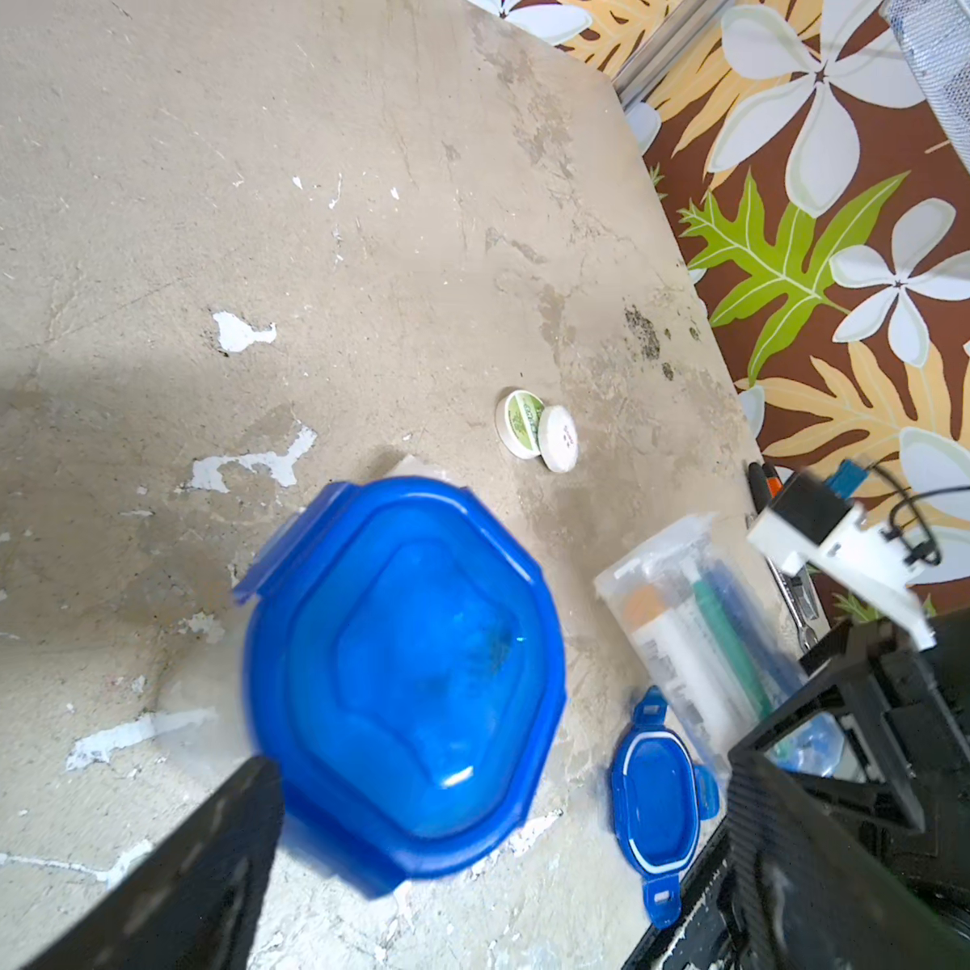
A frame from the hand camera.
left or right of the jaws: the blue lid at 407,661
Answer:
Left
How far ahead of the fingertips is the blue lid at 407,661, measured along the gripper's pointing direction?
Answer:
33 mm
